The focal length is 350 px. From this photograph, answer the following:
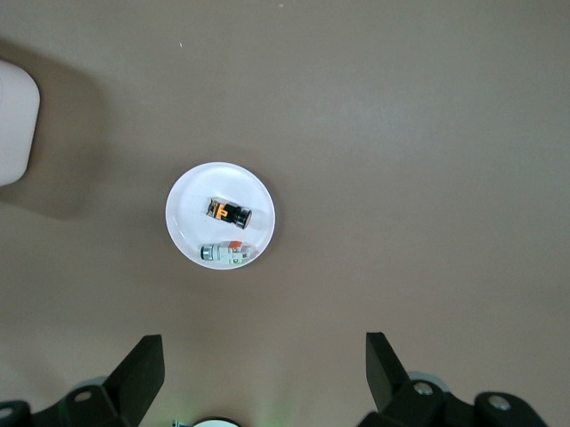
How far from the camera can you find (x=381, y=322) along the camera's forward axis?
2.067 feet

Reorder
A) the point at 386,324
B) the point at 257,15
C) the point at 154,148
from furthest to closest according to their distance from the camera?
the point at 386,324, the point at 154,148, the point at 257,15

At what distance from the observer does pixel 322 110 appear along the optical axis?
1.823 ft

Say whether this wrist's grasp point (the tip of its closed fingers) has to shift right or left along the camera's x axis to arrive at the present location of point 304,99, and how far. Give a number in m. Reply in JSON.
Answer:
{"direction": "right", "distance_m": 0.038}

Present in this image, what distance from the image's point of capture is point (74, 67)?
0.55 m

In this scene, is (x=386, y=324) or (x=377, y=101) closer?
(x=377, y=101)

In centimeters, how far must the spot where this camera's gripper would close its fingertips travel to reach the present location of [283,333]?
50.1

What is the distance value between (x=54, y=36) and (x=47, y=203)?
273 mm

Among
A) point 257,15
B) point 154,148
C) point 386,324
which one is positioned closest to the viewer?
point 257,15

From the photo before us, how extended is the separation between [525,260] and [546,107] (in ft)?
0.85

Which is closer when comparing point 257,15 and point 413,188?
point 257,15

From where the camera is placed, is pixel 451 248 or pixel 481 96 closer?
pixel 481 96

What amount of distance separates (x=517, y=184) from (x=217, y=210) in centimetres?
50.0

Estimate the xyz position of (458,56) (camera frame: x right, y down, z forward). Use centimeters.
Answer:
(26.8, -24.8, 53.5)

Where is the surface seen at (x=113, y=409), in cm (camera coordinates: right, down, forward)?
(-5.1, 5.7, 10.0)

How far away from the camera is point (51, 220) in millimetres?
601

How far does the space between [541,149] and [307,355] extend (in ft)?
1.77

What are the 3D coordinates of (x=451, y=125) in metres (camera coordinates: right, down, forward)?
(0.267, -0.145, 0.556)

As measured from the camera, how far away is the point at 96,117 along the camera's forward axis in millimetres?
565

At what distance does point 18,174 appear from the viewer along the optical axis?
55.9cm

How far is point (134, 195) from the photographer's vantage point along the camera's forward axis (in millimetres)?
590

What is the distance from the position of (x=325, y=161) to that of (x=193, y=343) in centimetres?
41.6

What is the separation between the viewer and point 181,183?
56.9 centimetres

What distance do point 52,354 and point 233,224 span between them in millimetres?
446

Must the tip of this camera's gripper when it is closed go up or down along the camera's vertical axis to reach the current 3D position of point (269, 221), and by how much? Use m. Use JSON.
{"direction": "up", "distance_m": 0.048}

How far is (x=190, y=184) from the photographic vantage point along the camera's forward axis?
575 mm

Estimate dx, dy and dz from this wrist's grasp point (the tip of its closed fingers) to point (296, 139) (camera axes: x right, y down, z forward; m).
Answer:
(0.025, -0.184, 0.402)
